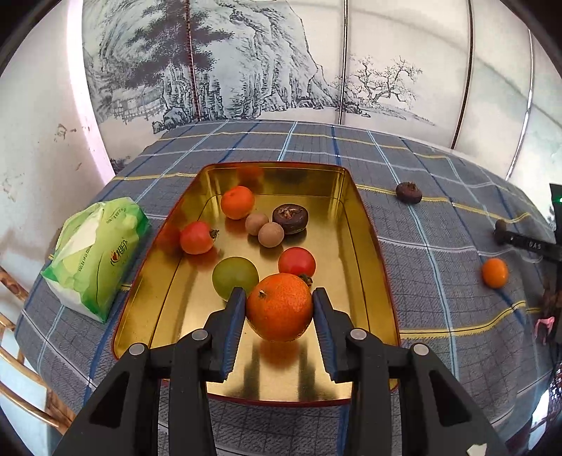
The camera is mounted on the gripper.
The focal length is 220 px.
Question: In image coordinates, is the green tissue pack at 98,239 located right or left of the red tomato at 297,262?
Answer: Left

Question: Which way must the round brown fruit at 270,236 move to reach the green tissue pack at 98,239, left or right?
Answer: Left

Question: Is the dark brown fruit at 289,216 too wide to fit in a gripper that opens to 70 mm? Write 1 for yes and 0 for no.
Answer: 0

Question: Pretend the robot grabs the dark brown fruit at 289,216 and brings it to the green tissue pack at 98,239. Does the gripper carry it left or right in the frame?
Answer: Left

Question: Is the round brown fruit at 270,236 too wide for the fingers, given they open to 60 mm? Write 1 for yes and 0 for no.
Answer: 0

